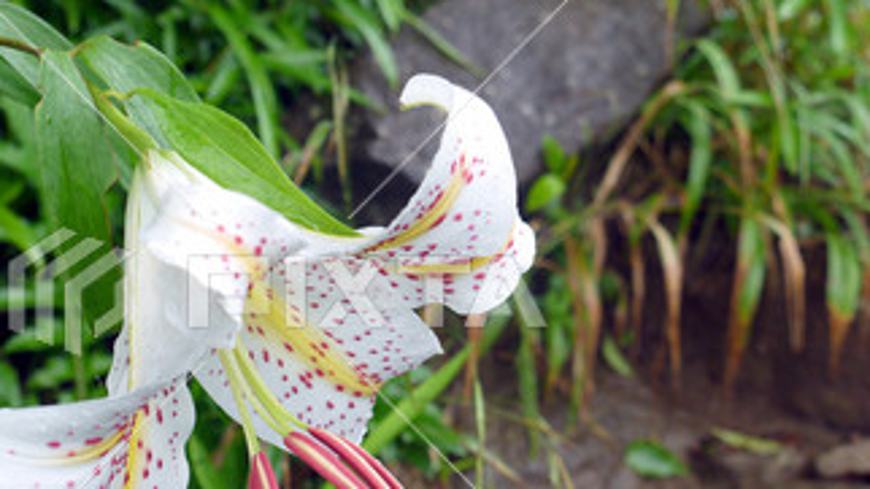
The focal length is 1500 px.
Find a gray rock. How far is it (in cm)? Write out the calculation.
Location: (528, 68)
Opposite edges: (363, 114), (703, 22)
Size in the image = √((703 - 363)² + (114 - 22)²) = 352 px
Physical size ≈ 26.8 cm
Depth = focal length × physical size / size in the image = 1500 × 26.8 / 352 = 114.2 cm
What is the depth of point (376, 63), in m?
1.074
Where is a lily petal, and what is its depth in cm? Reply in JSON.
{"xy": [79, 468], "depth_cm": 46.2}
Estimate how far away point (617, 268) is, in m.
1.173
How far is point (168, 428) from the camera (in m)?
0.493
